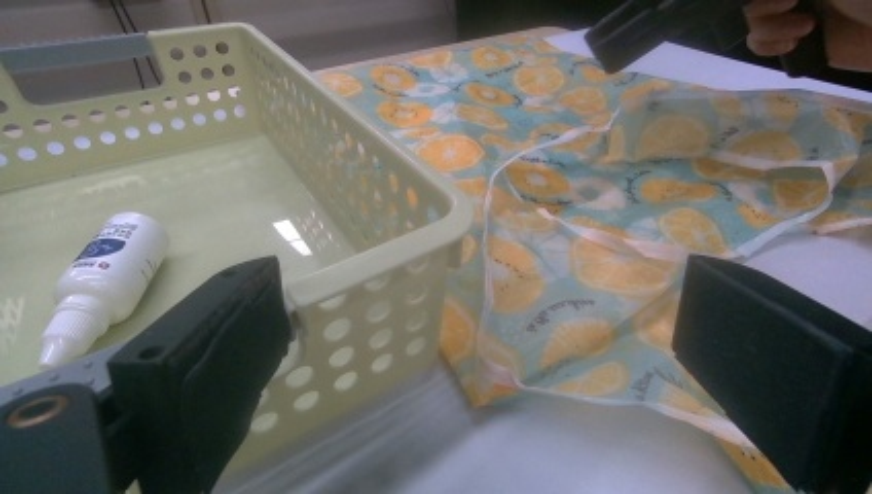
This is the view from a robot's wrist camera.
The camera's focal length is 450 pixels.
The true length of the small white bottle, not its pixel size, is 8.1cm.
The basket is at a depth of 25.8cm.
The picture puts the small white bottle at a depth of 19.4cm.
